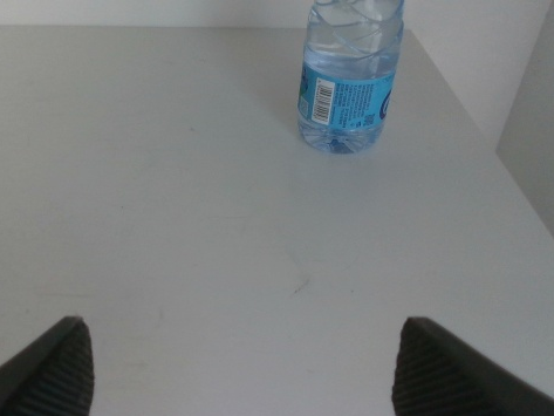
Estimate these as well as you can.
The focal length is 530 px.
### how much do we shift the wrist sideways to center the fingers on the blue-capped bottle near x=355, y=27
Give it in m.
0.079m right

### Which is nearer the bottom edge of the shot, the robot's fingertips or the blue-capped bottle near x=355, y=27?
the robot's fingertips

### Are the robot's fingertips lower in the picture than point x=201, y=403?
no

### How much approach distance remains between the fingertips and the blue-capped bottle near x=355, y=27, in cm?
25.9cm

